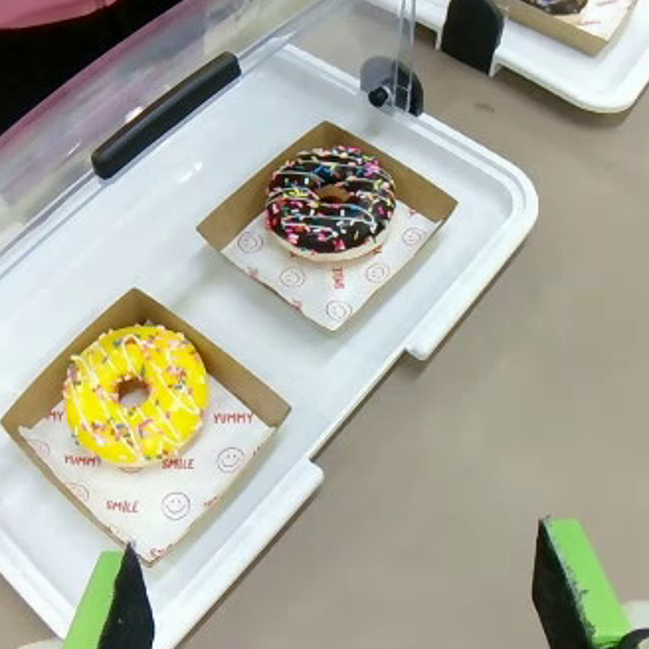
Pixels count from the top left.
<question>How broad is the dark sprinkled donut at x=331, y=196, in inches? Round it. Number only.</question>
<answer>4</answer>
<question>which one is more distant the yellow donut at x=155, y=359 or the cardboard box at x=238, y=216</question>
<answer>cardboard box</answer>
